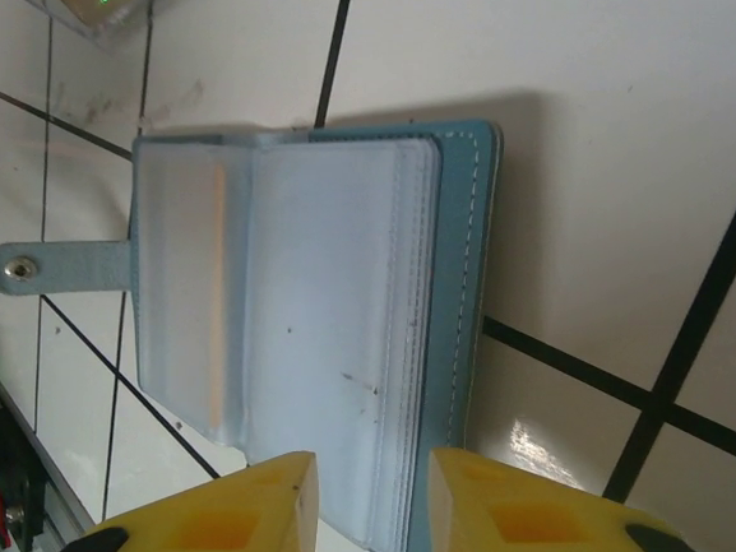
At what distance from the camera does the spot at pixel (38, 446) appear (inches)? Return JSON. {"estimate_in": 12.4}
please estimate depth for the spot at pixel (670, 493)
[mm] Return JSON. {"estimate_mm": 90}
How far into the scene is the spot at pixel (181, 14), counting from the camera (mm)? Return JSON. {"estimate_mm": 176}
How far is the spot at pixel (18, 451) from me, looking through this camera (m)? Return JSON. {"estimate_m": 0.316}
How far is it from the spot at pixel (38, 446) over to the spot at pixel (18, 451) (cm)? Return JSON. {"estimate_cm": 1.6}
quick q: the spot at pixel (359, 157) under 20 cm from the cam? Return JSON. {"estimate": true}
